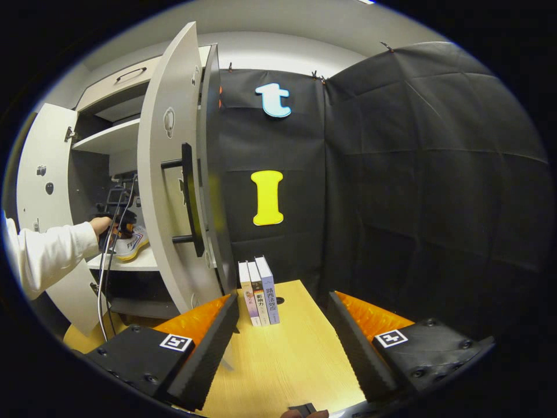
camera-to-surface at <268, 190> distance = 97.3 cm
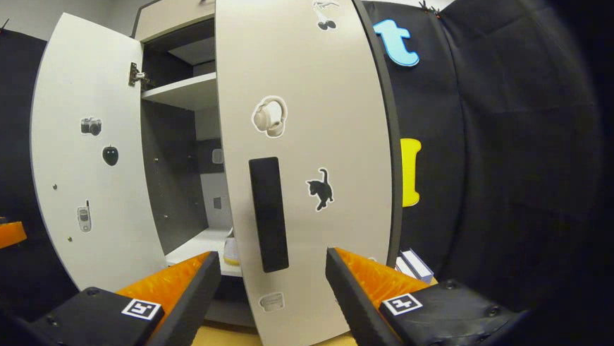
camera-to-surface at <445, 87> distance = 84.4 cm
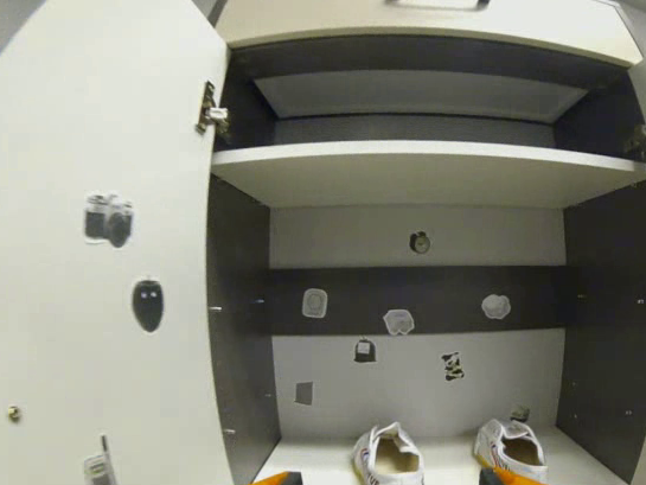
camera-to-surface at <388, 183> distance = 45.8 cm
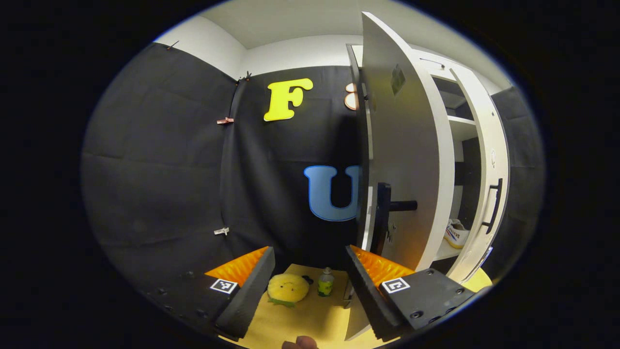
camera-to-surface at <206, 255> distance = 56.7 cm
